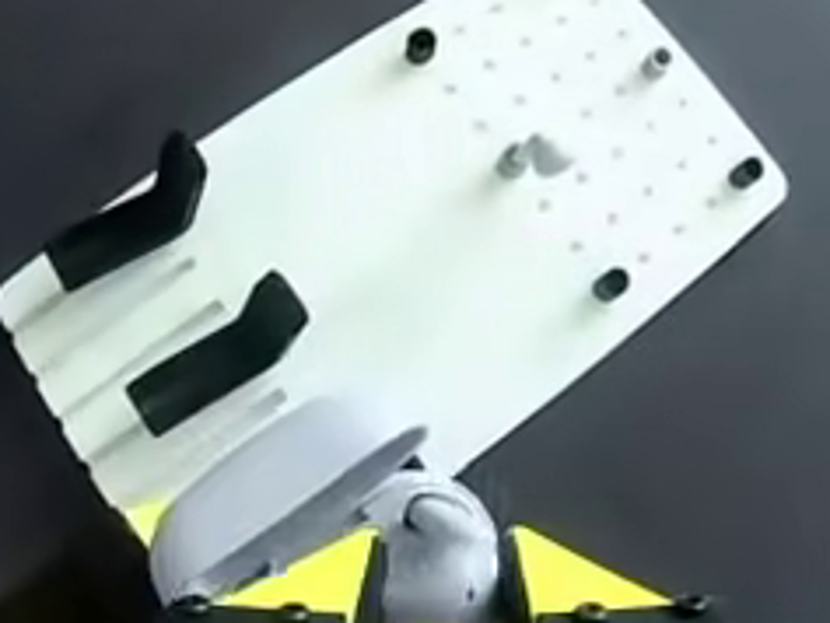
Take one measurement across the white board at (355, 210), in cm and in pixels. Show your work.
Physical size ≈ 15.9 cm
Opposite edges: (272, 94), (510, 427)
Size in pixels = √((510 − 272)² + (427 − 94)²) = 409 px
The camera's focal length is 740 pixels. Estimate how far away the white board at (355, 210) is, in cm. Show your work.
Distance = focal length × physical size ÷ size in pixels = 740 × 15.9 ÷ 409 = 28.8 cm
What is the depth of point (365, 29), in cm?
29.9
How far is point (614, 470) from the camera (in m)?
0.27
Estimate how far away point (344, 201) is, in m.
0.28
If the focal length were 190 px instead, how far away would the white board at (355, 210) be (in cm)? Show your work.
Distance = focal length × physical size ÷ size in pixels = 190 × 15.9 ÷ 409 = 7.4 cm
